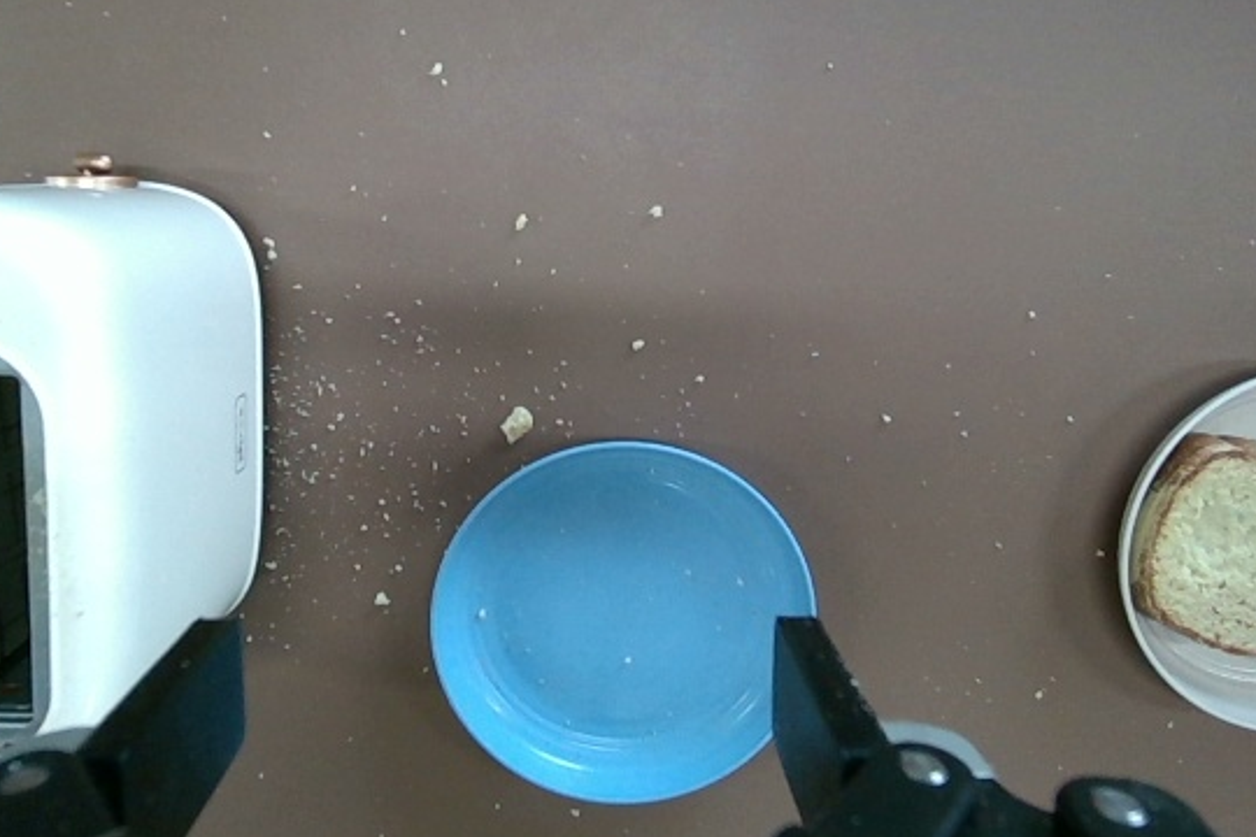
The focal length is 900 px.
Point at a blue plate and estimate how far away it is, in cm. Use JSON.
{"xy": [610, 624], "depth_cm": 47.9}
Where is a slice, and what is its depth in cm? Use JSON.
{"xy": [1233, 540], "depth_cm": 45.2}
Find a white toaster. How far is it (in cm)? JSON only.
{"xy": [98, 403], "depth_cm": 31.1}
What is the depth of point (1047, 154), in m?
0.45
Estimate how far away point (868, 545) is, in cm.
47.9
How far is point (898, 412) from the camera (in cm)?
46.9
